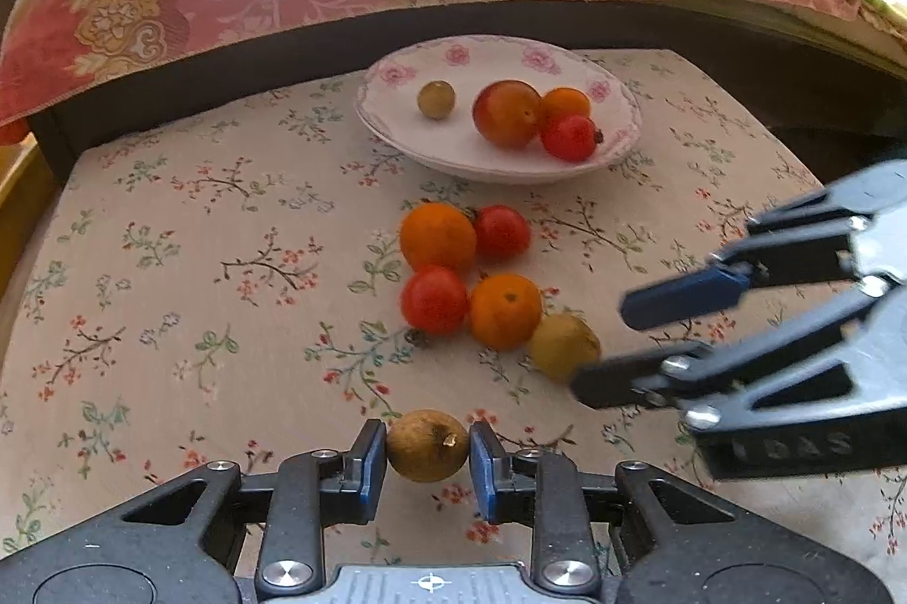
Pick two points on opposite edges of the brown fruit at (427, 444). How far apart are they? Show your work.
True size ≈ 2.4 cm
Edges: (427, 409), (427, 483)
Apparent size = 483 − 409 = 74 px
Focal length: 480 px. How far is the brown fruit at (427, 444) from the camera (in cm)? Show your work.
Depth = focal length × true size ÷ apparent size = 480 × 2.4 ÷ 74 = 15.6 cm
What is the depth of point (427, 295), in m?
0.198
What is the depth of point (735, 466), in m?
0.099
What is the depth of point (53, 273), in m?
0.236
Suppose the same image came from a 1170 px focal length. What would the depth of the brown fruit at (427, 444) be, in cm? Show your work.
Depth = focal length × true size ÷ apparent size = 1170 × 2.4 ÷ 74 = 37.9 cm
